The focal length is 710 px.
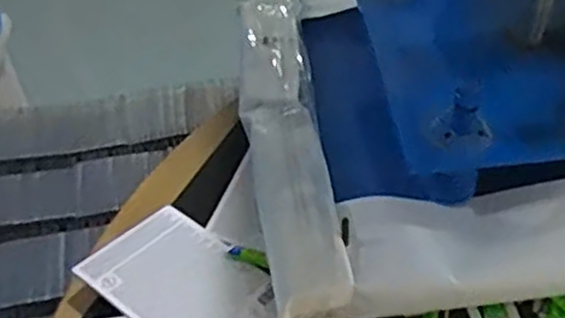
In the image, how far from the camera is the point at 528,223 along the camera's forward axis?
22.79 inches

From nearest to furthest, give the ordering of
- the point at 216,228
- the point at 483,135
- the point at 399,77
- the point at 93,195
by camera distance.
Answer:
the point at 483,135, the point at 399,77, the point at 216,228, the point at 93,195

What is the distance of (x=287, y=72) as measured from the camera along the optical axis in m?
0.710

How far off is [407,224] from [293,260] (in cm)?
9.8

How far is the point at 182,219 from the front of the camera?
0.698 m

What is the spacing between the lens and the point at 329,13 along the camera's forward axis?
773 millimetres

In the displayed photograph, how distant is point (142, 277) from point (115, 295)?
0.090 feet

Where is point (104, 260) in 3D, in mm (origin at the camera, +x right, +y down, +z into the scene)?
(-158, 89, 652)

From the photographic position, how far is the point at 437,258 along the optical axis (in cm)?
57.0

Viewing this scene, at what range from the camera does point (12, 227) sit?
0.861 metres

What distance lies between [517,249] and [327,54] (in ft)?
0.906

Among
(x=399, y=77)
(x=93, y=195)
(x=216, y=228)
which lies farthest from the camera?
(x=93, y=195)

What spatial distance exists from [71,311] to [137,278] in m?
0.076

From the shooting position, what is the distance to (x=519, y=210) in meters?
0.586

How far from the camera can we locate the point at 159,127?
38.10 inches

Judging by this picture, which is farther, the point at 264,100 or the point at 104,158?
the point at 104,158

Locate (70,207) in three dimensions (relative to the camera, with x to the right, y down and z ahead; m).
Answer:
(-0.255, 0.058, 0.884)

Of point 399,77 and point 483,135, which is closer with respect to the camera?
point 483,135

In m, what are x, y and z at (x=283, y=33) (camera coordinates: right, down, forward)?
(0.001, -0.134, 0.750)

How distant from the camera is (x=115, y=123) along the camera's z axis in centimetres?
96.4

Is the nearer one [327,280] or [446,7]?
[327,280]

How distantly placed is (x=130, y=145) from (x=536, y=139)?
0.559 meters

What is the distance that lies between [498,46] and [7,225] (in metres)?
0.593
